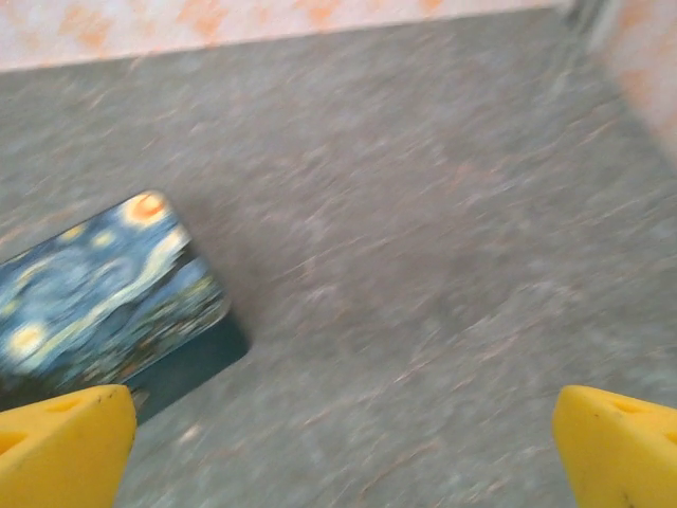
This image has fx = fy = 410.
[request] If you measured straight from pixel column 404, row 406 to the dark blue starry-night tin located at column 107, row 307 with a ruler, what would you get (cm)?
[reply] 20.9 cm
[request] which is nearer, pixel column 83, row 395 or the dark blue starry-night tin located at column 107, row 307
[reply] pixel column 83, row 395
[request] Answer this for the image: pixel column 647, row 464 closer to the camera than pixel column 475, row 314? Write 1 for yes and 0 for no.
[reply] 1
[request] Depth of pixel column 553, row 479 from the viewer (cm)?
[reply] 26.5 cm
[request] Report the depth value at pixel column 404, row 406. I need it in cm.
[reply] 29.3 cm
[request] Check whether pixel column 280, row 221 lies at a greater depth than pixel column 218, row 35. Write 1 for yes and 0 for no.
[reply] 0
[request] Give me the direct distance from pixel column 475, row 314 to pixel column 83, row 395. I need it in cm.
[reply] 28.9 cm
